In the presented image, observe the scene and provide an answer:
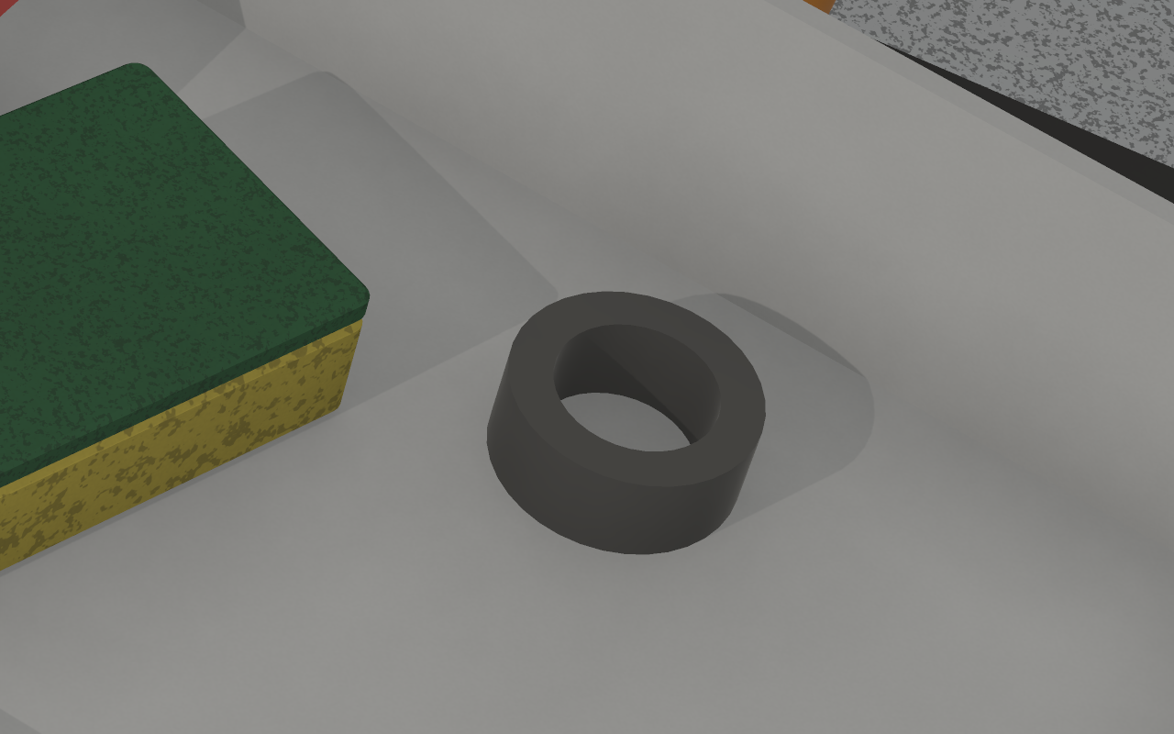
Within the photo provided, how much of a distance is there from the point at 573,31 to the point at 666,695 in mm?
136

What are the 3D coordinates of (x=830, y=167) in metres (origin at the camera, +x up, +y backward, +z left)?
(0.038, -0.889, -0.046)

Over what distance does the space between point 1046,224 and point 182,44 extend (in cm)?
18.2

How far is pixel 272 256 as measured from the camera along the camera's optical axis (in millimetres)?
856

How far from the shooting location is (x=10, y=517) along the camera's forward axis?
32.24 inches

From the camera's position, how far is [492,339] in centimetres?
89.9

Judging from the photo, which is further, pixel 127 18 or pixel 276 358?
pixel 127 18

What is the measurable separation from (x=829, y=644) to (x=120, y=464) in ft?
0.44

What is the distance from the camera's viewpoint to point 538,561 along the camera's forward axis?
0.86m

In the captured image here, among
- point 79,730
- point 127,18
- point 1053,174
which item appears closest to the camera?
point 79,730

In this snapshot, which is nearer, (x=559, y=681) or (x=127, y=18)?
(x=559, y=681)

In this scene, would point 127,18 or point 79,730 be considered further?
point 127,18

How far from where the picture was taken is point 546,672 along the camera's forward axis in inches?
33.24

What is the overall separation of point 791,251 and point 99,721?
0.17 meters

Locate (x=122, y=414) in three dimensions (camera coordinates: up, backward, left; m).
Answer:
(-0.008, -0.822, 0.081)

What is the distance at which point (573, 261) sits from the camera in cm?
91.9

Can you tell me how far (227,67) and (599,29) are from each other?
0.08 m

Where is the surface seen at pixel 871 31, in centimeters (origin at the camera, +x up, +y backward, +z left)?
(15.0, -210.6, -12.7)

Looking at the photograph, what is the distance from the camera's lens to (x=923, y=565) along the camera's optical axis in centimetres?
88.4

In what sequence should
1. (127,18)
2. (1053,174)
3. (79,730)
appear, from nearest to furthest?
1. (79,730)
2. (1053,174)
3. (127,18)

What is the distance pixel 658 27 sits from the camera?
2.919 ft

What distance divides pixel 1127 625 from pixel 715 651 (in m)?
0.08

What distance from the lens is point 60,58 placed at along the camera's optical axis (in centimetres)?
92.6
